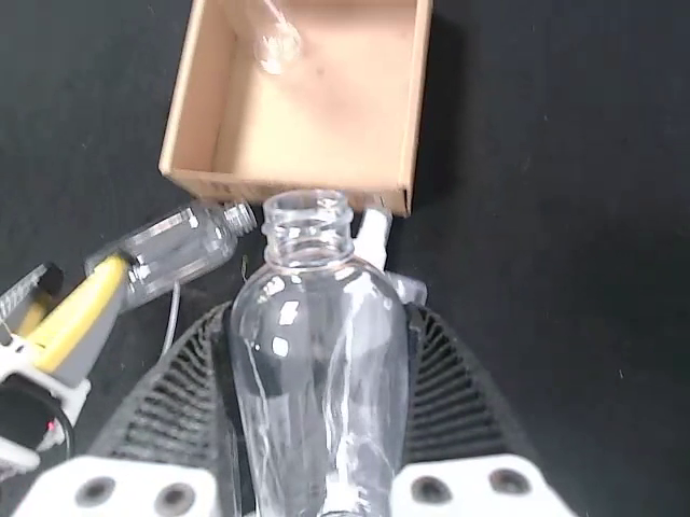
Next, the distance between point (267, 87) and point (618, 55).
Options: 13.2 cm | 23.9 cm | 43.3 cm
23.9 cm
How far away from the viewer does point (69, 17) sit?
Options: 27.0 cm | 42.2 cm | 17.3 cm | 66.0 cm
42.2 cm
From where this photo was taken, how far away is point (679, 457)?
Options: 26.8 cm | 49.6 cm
26.8 cm
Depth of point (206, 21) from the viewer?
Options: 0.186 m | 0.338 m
0.338 m
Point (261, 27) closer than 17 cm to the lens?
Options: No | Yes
No
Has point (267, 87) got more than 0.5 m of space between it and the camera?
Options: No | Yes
No
